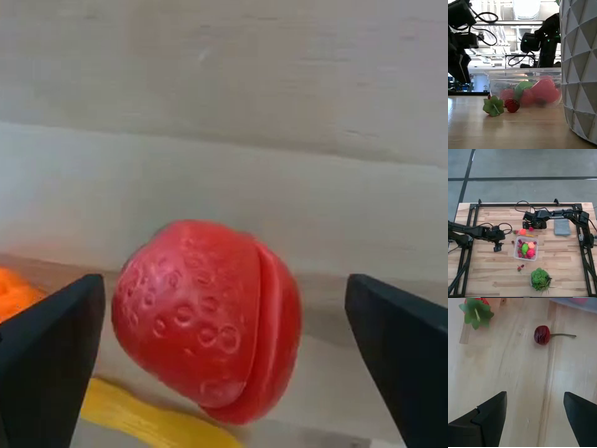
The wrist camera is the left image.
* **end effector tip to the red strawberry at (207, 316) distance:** 0.9 inches
